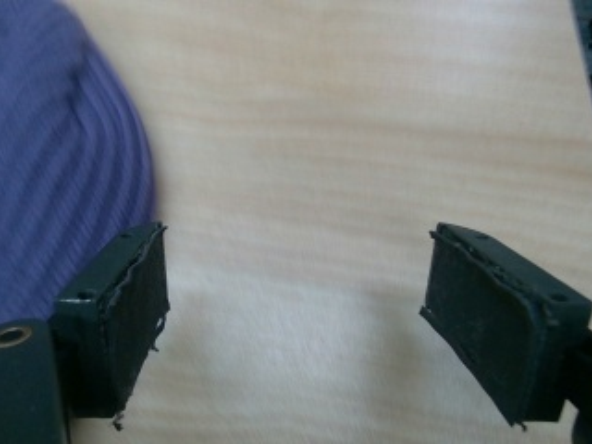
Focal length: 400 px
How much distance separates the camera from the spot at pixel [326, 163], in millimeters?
147mm

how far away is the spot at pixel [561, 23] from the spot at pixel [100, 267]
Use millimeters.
218mm

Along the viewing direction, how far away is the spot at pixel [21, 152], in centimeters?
13.4cm

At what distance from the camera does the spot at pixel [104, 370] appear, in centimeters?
6.4cm

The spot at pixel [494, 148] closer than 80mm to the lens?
Nope

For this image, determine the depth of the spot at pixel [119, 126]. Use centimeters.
14.2cm

